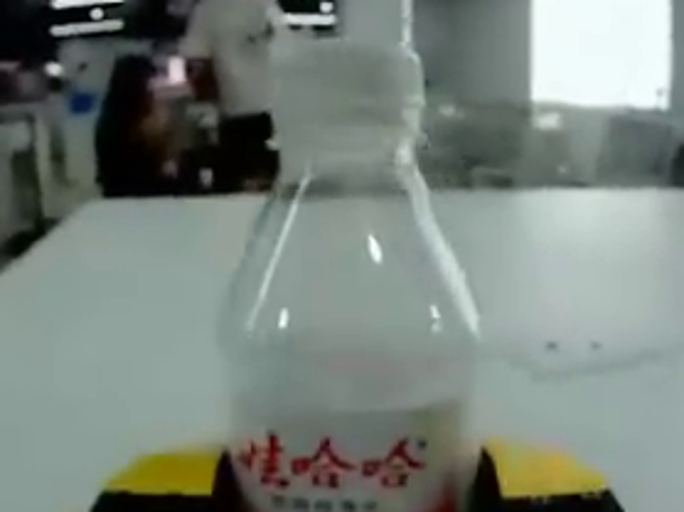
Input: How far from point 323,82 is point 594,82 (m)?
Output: roughly 3.94 m
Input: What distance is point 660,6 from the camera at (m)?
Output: roughly 2.55 m
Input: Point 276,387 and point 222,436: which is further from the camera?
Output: point 222,436
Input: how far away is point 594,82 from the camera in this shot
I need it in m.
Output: roughly 3.35 m
